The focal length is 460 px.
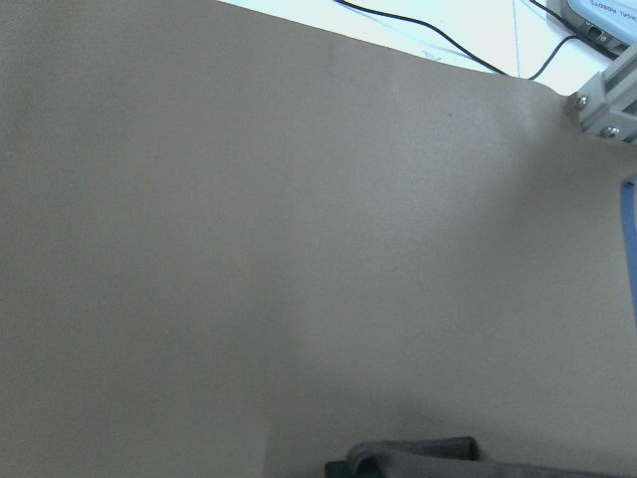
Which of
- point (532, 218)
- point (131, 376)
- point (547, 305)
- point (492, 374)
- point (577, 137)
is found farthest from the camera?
point (577, 137)

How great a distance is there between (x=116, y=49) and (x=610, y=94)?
29.1cm

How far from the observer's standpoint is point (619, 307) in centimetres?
26.3

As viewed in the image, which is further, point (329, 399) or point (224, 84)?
point (224, 84)

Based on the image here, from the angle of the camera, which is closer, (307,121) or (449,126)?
(307,121)

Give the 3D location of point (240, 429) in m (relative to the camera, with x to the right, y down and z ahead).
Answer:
(-0.033, 0.079, 0.196)

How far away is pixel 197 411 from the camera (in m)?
0.20

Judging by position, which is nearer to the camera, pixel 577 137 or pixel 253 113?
pixel 253 113

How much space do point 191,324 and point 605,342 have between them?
219 mm

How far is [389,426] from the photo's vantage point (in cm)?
21.0

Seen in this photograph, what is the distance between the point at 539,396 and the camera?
0.23 metres

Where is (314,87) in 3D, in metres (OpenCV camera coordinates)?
(-0.003, -0.092, 0.274)

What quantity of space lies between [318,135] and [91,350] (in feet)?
0.52

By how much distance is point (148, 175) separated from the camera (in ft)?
0.75

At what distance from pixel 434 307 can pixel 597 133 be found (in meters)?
0.17

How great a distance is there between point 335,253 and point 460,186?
90 mm

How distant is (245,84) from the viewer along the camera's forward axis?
0.866 ft

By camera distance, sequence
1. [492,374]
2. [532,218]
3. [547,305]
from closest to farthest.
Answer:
[492,374]
[547,305]
[532,218]

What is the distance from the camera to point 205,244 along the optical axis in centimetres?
22.3

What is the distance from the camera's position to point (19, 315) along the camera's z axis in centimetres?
19.3

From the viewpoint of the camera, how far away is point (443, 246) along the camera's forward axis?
252 millimetres

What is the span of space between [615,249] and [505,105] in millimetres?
113

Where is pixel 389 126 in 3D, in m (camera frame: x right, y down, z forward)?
(0.042, -0.068, 0.276)
